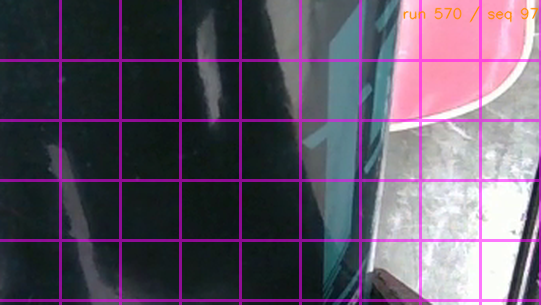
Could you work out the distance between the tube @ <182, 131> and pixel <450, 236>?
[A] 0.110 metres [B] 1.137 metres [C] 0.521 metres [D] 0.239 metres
[D] 0.239 metres
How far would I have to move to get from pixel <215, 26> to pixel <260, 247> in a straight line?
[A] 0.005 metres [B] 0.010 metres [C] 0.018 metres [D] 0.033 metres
[D] 0.033 metres
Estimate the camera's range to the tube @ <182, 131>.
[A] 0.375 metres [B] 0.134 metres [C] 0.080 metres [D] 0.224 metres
[C] 0.080 metres
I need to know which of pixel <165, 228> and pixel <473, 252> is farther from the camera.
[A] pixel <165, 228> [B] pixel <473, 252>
[B] pixel <473, 252>
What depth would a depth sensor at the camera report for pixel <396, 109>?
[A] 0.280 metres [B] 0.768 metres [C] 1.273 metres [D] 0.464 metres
[A] 0.280 metres
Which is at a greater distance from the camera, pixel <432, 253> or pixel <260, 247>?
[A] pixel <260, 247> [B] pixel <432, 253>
[B] pixel <432, 253>
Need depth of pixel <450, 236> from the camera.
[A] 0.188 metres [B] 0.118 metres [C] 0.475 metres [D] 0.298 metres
[D] 0.298 metres
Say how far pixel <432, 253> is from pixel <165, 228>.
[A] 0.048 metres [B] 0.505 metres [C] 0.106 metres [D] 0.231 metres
[D] 0.231 metres
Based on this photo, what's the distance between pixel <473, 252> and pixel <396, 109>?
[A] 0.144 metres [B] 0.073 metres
[B] 0.073 metres
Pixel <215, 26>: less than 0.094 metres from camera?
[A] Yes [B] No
[A] Yes
